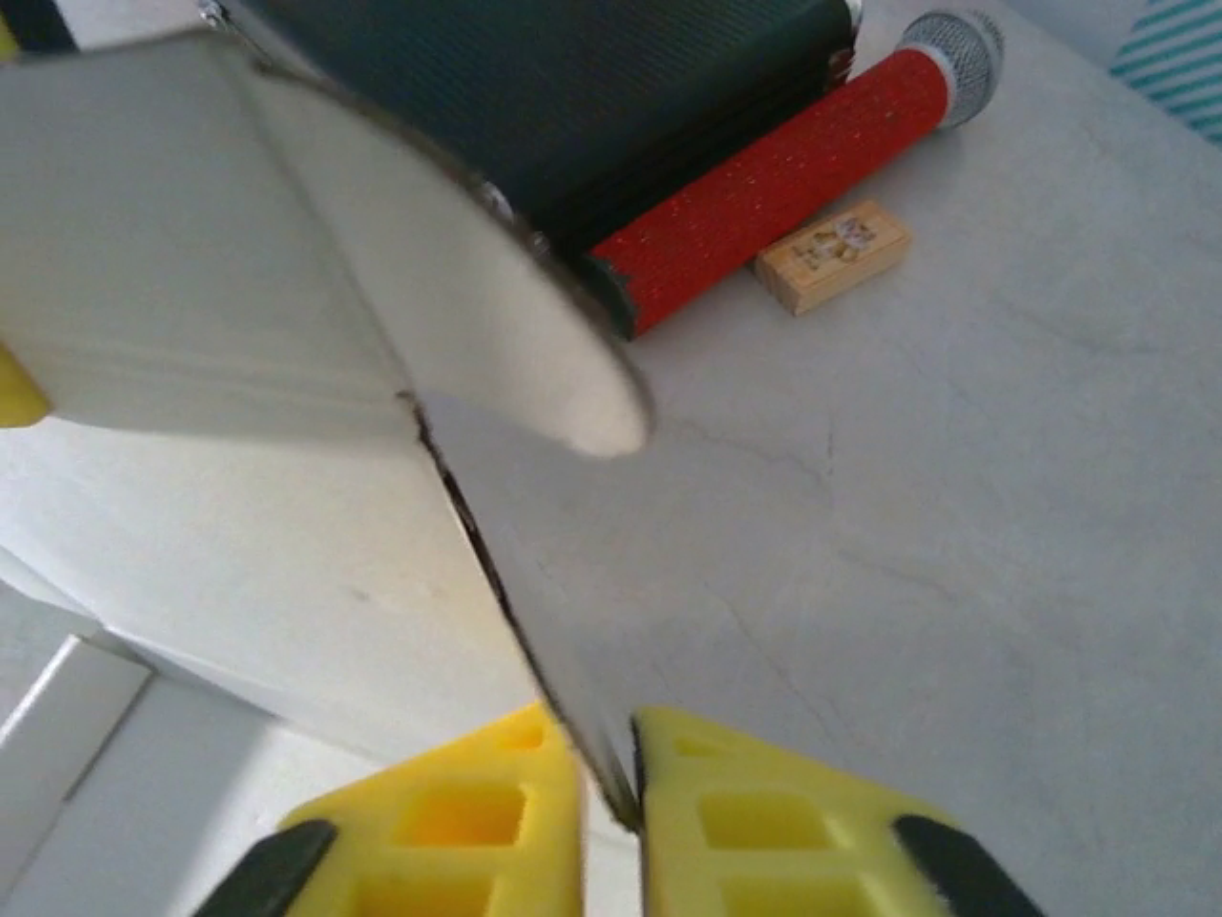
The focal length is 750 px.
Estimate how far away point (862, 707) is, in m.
0.232
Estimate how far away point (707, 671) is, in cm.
24.0
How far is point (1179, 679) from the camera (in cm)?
23.1
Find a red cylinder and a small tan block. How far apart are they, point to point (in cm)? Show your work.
Red cylinder: pixel (707, 230), depth ≈ 29.3 cm
Small tan block: pixel (837, 253), depth ≈ 30.9 cm
Offset across the image ≈ 5.6 cm
Depth offset = 30.9 - 29.3 = 1.6 cm
Distance = √(offset across the image² + depth offset²) = √(5.6² + 1.6²) = 5.8 cm
